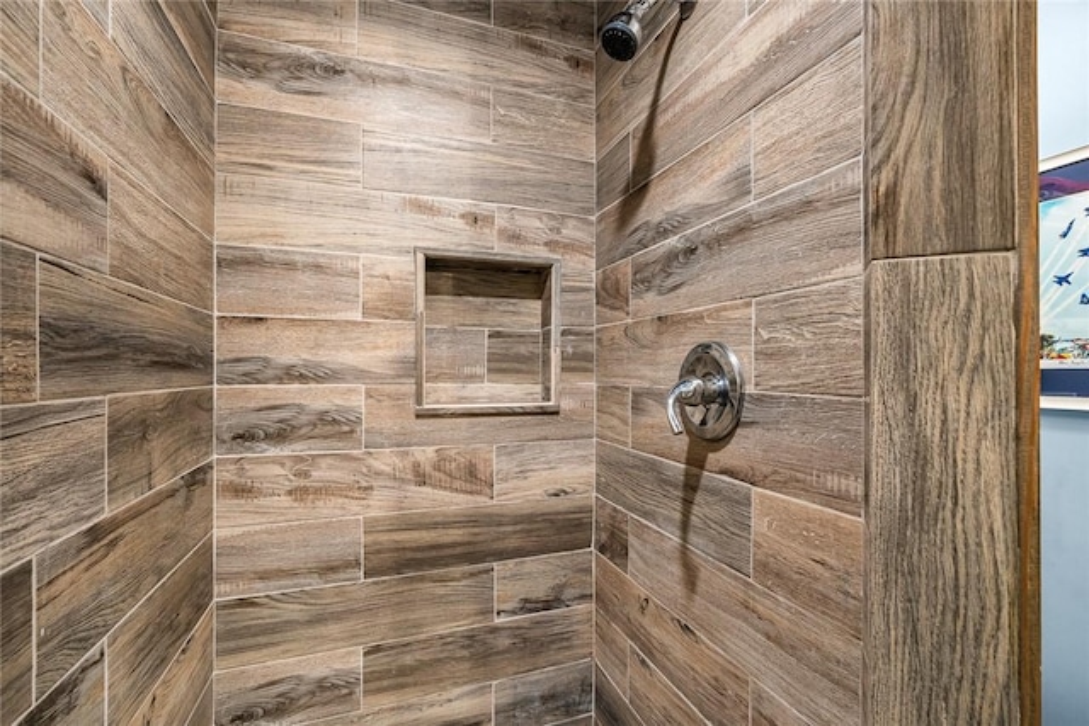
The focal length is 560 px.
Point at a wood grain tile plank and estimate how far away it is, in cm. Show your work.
Pixel: (349, 483)
Endpoints: (220, 493), (489, 473)
Size in the image = √((489 - 220)² + (493 - 473)²) = 270 px
True size ≈ 56.7 cm
Depth = focal length · true size / size in the image = 560 · 56.7 / 270 = 117.6 cm
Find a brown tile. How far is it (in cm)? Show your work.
Pixel: (349, 614)
Endpoints: (216, 638), (492, 590)
Size in the image = √((492 - 216)² + (638 - 590)²) = 280 px
True size ≈ 58.8 cm
Depth = focal length · true size / size in the image = 560 · 58.8 / 280 = 117.6 cm
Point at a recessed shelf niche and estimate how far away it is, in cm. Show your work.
Pixel: (485, 334)
Endpoints: (480, 252), (492, 412)
Size in the image = √((492 - 480)² + (412 - 252)²) = 160 px
True size ≈ 37.2 cm
Depth = focal length · true size / size in the image = 560 · 37.2 / 160 = 130.2 cm
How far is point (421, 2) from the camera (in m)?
1.217
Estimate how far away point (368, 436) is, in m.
1.181
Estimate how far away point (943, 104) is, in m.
0.623
